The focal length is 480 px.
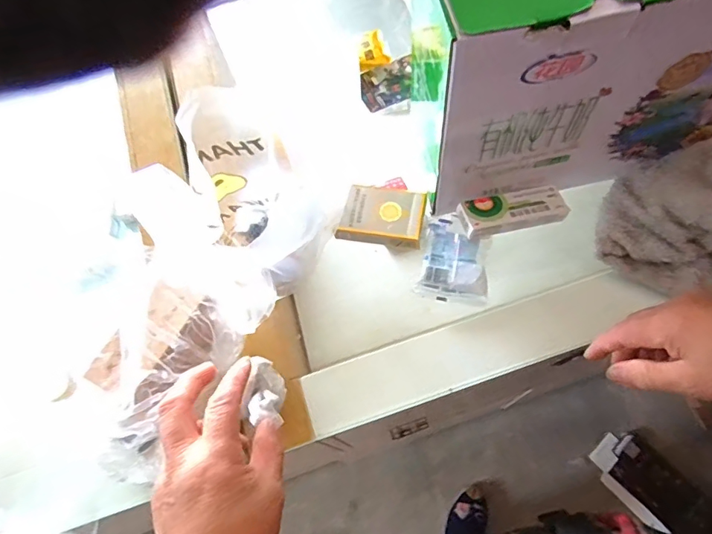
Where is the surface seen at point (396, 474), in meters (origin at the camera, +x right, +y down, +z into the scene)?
(0.107, 0.537, 1.241)

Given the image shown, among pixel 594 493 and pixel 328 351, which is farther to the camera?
pixel 594 493

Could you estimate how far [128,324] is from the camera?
1.293 feet

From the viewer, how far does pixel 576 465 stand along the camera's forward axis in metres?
1.211

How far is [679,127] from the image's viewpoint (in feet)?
1.458

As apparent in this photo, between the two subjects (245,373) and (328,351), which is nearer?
(245,373)

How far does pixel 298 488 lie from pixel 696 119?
3.597 ft

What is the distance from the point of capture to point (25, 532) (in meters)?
0.390

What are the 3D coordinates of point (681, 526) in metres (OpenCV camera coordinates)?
(0.780, 0.620, 1.104)

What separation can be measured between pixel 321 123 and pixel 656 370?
598mm

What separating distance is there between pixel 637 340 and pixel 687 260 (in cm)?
14.9

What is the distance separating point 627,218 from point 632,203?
0.69 inches

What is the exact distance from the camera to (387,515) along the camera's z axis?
1.196m

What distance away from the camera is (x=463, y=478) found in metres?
1.244

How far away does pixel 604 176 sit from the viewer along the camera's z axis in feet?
1.637

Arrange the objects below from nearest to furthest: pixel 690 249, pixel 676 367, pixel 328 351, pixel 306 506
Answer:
pixel 676 367, pixel 690 249, pixel 328 351, pixel 306 506

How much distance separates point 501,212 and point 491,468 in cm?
99.4

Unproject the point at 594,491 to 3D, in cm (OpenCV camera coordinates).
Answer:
(60.6, 56.9, 118.5)

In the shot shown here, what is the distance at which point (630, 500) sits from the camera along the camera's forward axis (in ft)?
3.739

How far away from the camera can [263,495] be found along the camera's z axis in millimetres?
305

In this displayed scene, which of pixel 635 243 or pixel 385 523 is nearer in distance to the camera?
pixel 635 243

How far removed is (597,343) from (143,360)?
0.353 m

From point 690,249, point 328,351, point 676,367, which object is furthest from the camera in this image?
point 328,351
